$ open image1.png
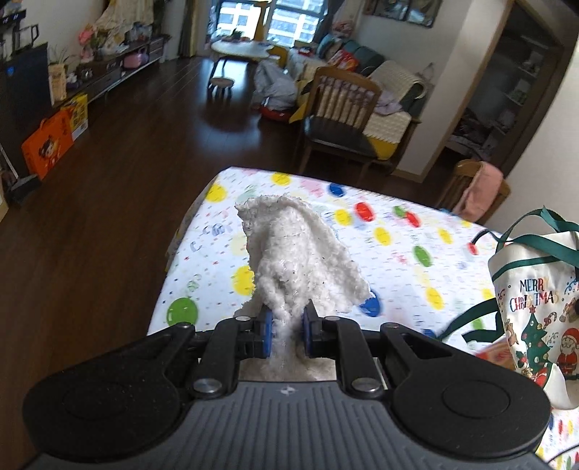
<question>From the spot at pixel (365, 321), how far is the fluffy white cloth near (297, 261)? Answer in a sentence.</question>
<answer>They're about 268 mm apart.</answer>
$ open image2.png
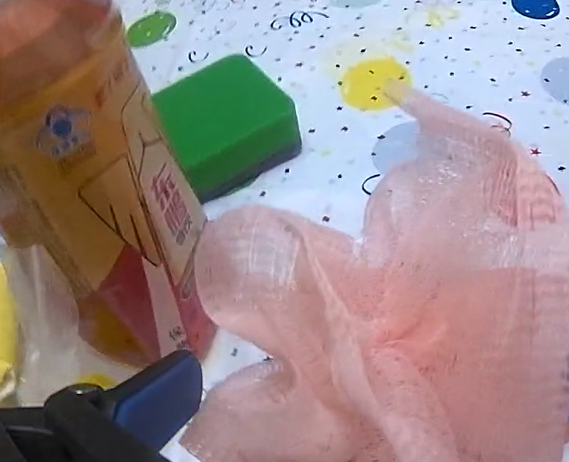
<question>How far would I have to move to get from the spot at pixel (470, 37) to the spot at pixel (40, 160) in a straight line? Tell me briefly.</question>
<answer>Approximately 303 mm.</answer>
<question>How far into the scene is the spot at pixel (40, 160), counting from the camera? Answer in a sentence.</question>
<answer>It's roughly 138 mm from the lens.</answer>
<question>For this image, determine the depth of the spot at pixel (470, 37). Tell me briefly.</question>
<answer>Looks like 346 mm.</answer>
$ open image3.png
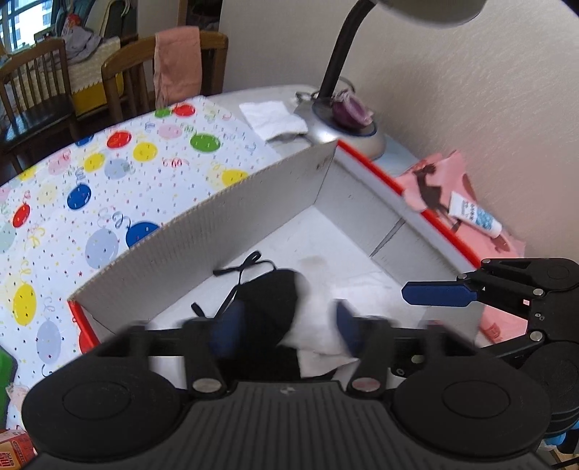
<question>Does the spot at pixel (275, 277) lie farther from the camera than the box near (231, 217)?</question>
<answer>yes</answer>
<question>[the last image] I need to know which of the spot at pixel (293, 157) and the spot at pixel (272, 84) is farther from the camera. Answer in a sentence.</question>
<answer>The spot at pixel (272, 84) is further away.</answer>
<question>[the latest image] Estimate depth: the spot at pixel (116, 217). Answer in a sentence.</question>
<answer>I'd say 281 mm.</answer>
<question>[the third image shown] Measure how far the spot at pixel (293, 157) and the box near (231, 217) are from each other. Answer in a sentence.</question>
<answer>I'd say 76 mm.</answer>
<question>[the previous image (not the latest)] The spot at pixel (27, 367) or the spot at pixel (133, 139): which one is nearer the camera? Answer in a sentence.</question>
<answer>The spot at pixel (133, 139) is nearer.</answer>
